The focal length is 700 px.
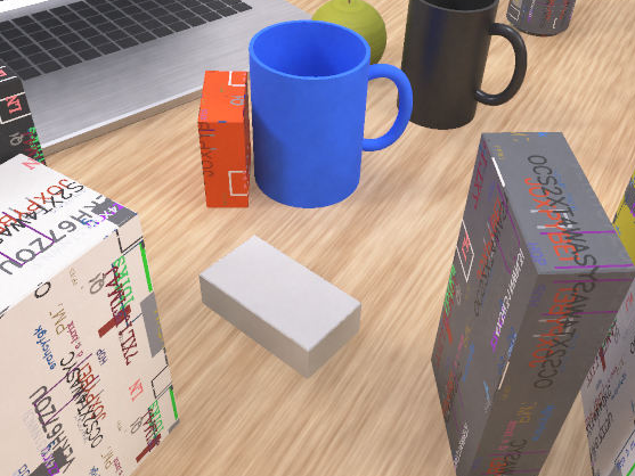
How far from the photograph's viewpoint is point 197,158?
56.9 cm

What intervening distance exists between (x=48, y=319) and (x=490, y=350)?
0.596 feet

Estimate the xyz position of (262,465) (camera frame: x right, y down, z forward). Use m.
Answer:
(-0.029, 0.121, 0.375)

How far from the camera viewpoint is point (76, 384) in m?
0.299

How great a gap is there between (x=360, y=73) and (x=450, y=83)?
0.138m

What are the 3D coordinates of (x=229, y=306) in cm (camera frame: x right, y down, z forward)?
(-5.3, 4.2, 43.3)

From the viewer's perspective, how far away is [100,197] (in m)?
0.292

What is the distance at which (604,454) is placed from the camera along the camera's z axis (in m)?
0.357

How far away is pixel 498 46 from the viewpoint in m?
0.727

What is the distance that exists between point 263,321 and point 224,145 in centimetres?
13.9

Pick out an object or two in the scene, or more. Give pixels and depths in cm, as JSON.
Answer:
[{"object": "laptop", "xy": [94, 32], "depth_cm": 68.7}, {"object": "box", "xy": [281, 304], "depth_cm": 42.1}]

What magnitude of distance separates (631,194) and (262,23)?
1.405 ft

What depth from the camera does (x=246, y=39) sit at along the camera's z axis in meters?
0.691

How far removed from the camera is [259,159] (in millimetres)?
523

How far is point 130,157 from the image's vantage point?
0.567m
